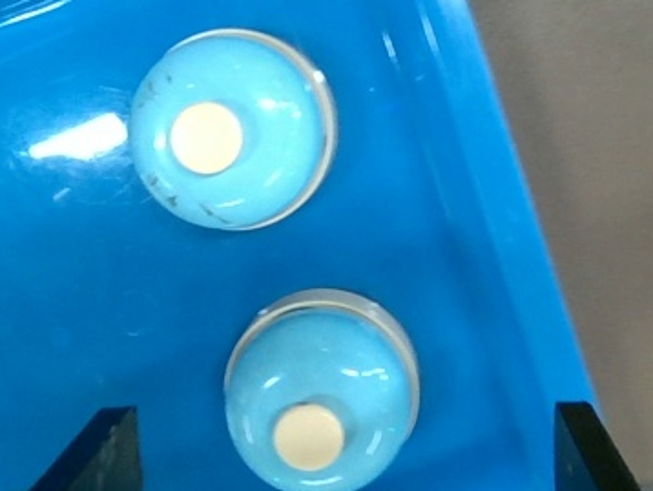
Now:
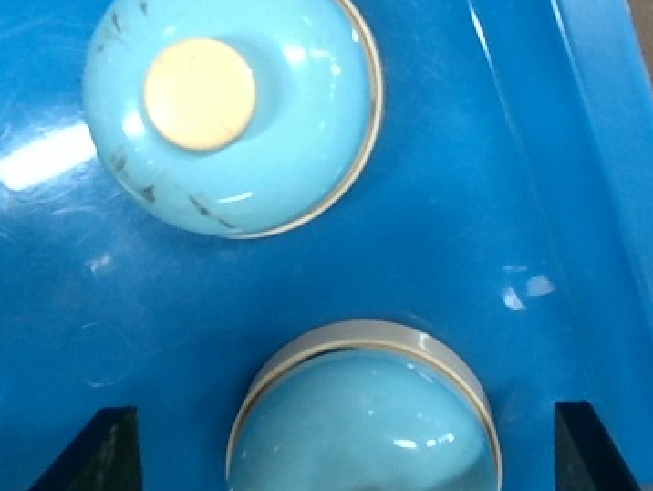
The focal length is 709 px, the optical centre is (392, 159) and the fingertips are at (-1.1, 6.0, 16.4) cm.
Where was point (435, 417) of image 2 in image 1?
[369, 355]
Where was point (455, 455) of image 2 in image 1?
[380, 380]
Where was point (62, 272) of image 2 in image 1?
[109, 254]
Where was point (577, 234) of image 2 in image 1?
[465, 229]
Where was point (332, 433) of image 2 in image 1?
[296, 361]
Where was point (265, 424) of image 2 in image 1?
[251, 356]
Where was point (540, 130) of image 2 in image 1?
[441, 151]
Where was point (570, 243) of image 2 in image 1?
[462, 237]
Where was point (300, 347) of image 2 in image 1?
[277, 306]
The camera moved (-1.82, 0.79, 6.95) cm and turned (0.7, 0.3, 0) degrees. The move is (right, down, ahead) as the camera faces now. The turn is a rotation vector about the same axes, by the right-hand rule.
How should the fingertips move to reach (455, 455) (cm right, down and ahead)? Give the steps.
In image 1: (380, 380)
Lens distortion: small
Without the rotation = (380, 380) rotated by (-0.7, -0.3, 0) degrees = (376, 390)
Parallax in x = 376 − 455 = -79 px
Pixels from centre = 376 − 392 = -16 px
Depth = (focal length × move right − pixels from centre × move ahead) ÷ parallax = (709 × (-1.82) − (-16) × 6.95) ÷ (-79) = (-1290.38 − (-111.2)) ÷ (-79) = -1179.18 ÷ (-79) = 14.9 cm
Right of the camera = (x − centre x) × depth ÷ focal length = (455 − 392) × 14.9 ÷ 709 = 1.3 cm
Down from the camera = (y − centre y) × depth ÷ focal length = (455 − 159) × 14.9 ÷ 709 = 6.2 cm
From the fingertips = (right, down, depth) − fingertips = (1.3, 6.2, 14.9) − (-1.1, 6.0, 16.4) = (2.4, 0.2, -1.5) cm
Between the fingers? maybe
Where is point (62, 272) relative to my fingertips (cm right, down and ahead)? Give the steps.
In image 1: (109, 254)
Lens distortion: small
Without the rotation = (109, 254) rotated by (-0.7, -0.3, 0) degrees = (104, 263)
Parallax in x = 104 − 62 = 42 px
Pixels from centre = 104 − 392 = -288 px
Depth = (focal length × move right − pixels from centre × move ahead) ÷ parallax = (709 × (-1.82) − (-288) × 6.95) ÷ 42 = (-1290.38 − (-2001.6)) ÷ 42 = 711.22 ÷ 42 = 16.9 cm
Right of the camera = (x − centre x) × depth ÷ focal length = (62 − 392) × 16.9 ÷ 709 = -7.9 cm
Down from the camera = (y − centre y) × depth ÷ focal length = (272 − 159) × 16.9 ÷ 709 = 2.7 cm
From the fingertips = (right, down, depth) − fingertips = (-7.9, 2.7, 16.9) − (-1.1, 6.0, 16.4) = (-6.8, -3.3, 0.5) cm
Between the fingers? no
